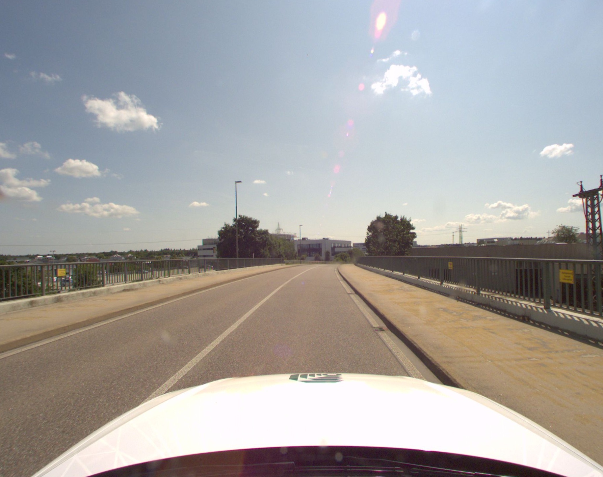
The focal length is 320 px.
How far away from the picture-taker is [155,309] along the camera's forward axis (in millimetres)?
9027

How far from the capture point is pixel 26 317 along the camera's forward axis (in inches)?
286

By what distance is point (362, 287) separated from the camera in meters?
12.7

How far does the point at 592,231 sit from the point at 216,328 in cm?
2206

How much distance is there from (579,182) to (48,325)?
26.1 meters

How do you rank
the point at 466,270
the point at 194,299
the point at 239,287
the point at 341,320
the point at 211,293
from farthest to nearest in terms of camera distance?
1. the point at 239,287
2. the point at 211,293
3. the point at 194,299
4. the point at 466,270
5. the point at 341,320

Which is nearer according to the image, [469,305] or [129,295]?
[469,305]

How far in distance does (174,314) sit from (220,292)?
4.59 meters

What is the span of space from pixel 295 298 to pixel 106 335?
19.3ft

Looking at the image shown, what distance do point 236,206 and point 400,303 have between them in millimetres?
24500

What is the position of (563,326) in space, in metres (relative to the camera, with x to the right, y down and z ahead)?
(4.22, 1.40, 4.97)

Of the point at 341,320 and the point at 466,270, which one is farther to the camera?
the point at 466,270

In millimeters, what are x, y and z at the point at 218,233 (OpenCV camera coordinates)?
(-13029, -694, 50758)

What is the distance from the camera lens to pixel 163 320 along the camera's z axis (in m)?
7.44

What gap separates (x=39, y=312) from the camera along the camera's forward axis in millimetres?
7878

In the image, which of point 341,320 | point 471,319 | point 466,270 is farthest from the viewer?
point 466,270

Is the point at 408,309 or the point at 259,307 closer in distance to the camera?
the point at 408,309

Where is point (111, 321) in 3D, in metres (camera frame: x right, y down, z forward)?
(-4.32, 1.87, 7.33)

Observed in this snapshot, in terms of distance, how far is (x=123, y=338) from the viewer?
5.84m

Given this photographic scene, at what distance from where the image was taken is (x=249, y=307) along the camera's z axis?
8936 mm

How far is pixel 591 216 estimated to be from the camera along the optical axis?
1813cm

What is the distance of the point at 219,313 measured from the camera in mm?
8138

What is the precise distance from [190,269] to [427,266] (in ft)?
44.5
